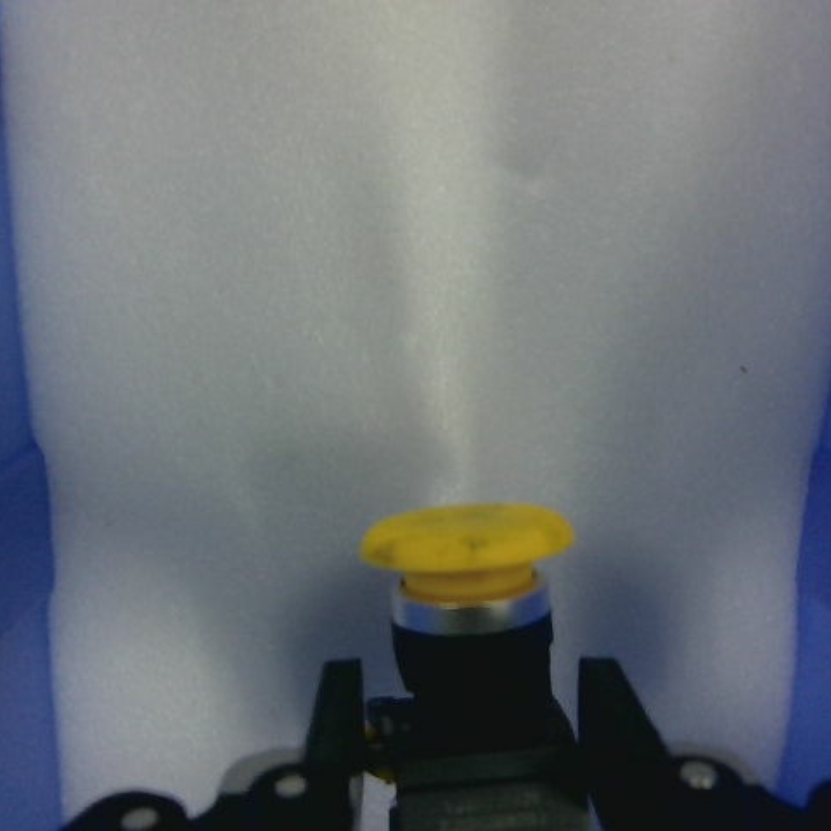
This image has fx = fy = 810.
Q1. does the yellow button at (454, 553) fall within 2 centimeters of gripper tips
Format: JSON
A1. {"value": false}

